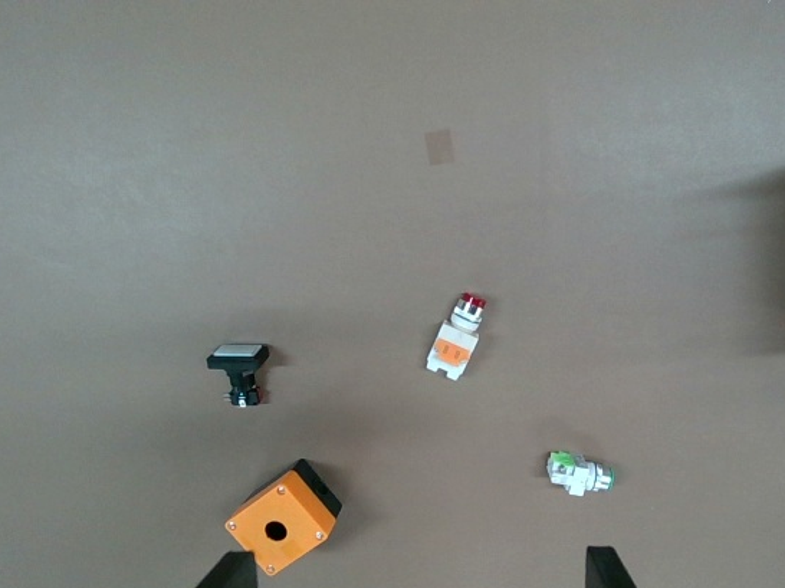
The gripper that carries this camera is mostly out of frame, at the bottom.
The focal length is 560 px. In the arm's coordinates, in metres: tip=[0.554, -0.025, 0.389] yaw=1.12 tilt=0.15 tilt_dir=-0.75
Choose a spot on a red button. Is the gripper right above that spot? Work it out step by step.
Red button: pixel (456, 340)
Where the gripper would land: (465, 326)
Gap right in the picture ~ -0.010 m
Gap up in the picture ~ -0.012 m
Picture right, in the arm's axes = (cos(yaw), sin(yaw)) = (cos(1.12), sin(1.12)) = (0.436, 0.900)
Picture up, in the arm's axes = (-sin(yaw), cos(yaw)) = (-0.900, 0.436)
Move = gap right * picture right + gap up * picture up = -0.010 * (0.436, 0.900) + (-0.012) * (-0.900, 0.436) = (0.006, -0.014) m
New position = tip + move = (0.554, -0.025) + (0.006, -0.014) = (0.560, -0.039) m
Length of the move = sqrt(0.006**2 + (-0.014)**2) = 0.015 m
Lined up (within 0.02 m)? 0.015 < 0.02, so yes
